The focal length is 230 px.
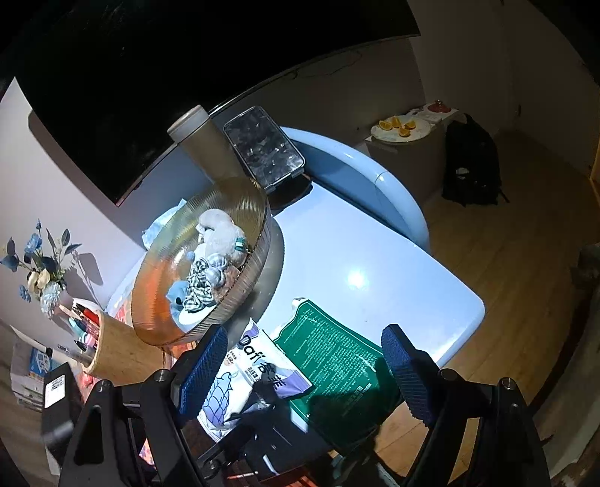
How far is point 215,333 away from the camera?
104mm

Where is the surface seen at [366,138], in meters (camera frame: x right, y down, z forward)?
(0.220, -0.435, 0.688)

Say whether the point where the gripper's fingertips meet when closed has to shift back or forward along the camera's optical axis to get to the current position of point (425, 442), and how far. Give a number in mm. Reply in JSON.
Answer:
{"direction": "back", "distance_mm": 83}

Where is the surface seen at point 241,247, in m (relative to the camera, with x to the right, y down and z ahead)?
(-0.077, -0.023, 0.283)

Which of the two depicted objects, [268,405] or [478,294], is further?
[478,294]

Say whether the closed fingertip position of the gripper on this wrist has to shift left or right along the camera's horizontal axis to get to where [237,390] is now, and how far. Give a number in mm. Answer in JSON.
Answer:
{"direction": "left", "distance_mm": 60}

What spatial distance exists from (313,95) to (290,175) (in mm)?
392

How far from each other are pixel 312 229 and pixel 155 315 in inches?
10.92

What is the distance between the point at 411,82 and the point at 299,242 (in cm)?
84.5

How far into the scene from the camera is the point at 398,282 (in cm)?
21.9

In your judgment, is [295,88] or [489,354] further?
[489,354]

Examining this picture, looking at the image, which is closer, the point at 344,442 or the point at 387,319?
the point at 344,442

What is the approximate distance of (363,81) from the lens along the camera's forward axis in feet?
1.760

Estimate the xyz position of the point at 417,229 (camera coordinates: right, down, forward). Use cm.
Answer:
(12.3, -3.9, 22.6)

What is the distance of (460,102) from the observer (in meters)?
0.767

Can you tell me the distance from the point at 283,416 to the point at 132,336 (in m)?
0.218

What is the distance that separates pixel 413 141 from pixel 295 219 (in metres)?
0.520

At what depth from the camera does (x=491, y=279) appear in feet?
2.621

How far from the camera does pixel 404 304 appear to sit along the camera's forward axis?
204 millimetres

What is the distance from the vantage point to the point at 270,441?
0.179m

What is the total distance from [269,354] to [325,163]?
0.813ft

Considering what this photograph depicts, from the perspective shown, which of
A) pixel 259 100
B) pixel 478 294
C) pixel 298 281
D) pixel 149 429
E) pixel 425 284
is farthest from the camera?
pixel 478 294

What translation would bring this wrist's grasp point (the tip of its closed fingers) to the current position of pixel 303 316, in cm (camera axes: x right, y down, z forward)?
(0.0, 1.4, 9.7)

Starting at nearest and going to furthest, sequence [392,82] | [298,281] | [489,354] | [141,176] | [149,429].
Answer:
[149,429] < [298,281] < [141,176] < [392,82] < [489,354]

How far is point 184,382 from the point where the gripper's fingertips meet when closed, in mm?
75

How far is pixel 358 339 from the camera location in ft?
0.641

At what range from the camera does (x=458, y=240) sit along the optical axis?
962 mm
